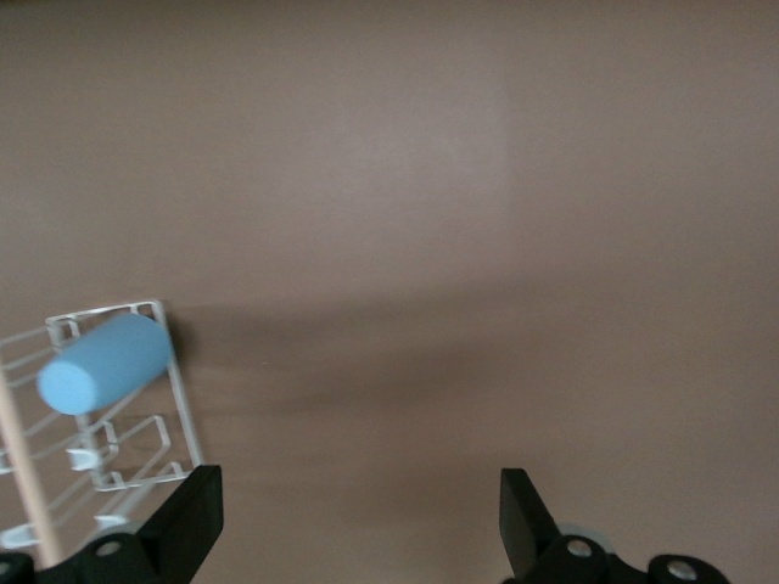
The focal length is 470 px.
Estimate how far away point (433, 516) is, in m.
0.62
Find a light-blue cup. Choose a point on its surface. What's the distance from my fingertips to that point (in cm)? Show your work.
Where the fingertips would meet: at (363, 475), depth ~ 16.4 cm
Light-blue cup: at (125, 353), depth ~ 48.0 cm
Ahead = object depth - fingertip depth = 48.0 - 16.4 = 31.6 cm
Right of the fingertips ~ -26.3 cm
Down from the fingertips ~ -0.5 cm
Total distance = sqrt(ahead**2 + right**2 + down**2) = sqrt(31.6**2 + (-26.3)**2 + (-0.5)**2) = 41.1 cm
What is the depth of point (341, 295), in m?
0.56
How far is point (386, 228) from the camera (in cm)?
54.7
